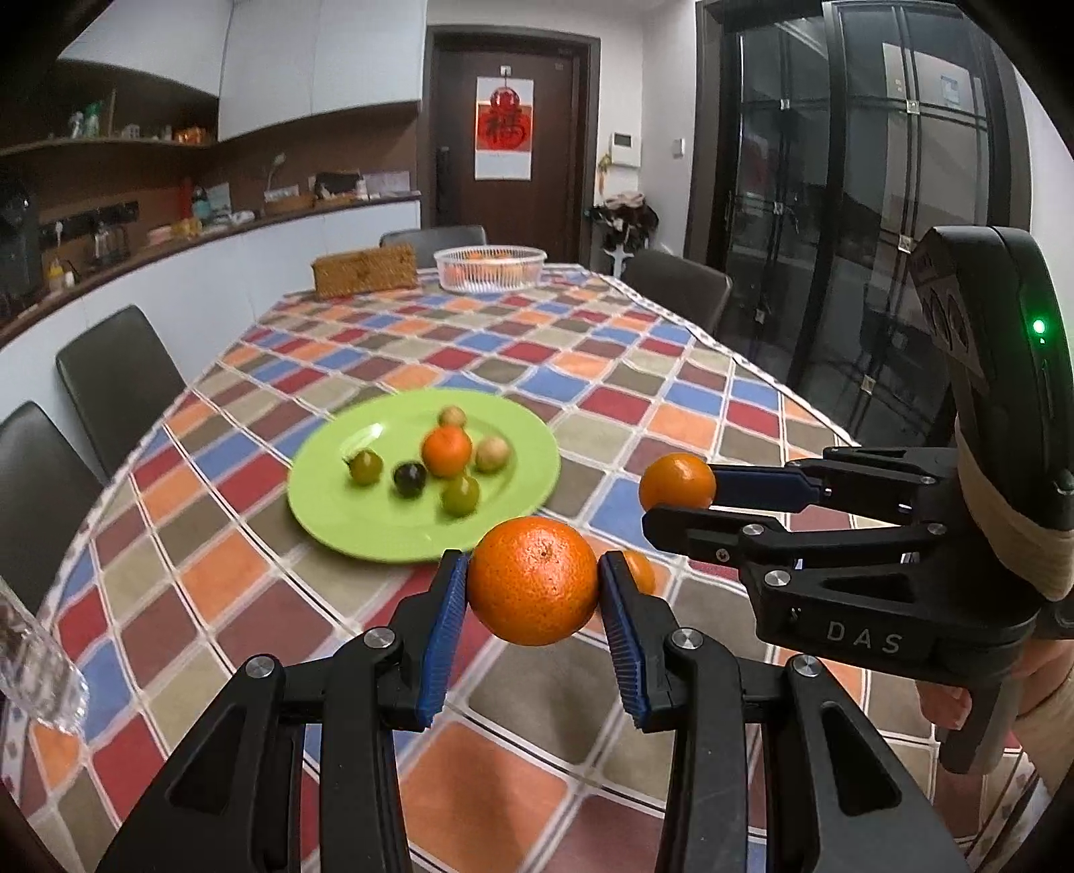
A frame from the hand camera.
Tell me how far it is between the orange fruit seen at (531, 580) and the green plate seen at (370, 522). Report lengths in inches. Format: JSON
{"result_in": 8.0}

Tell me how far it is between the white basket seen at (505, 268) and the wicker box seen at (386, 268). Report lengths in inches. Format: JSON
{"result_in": 11.3}

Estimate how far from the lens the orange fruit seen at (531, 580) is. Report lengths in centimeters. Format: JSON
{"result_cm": 10.1}

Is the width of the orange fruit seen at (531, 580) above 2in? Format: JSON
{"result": false}

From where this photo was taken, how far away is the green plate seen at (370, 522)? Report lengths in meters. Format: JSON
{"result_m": 0.271}

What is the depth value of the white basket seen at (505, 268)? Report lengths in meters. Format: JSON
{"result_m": 0.823}

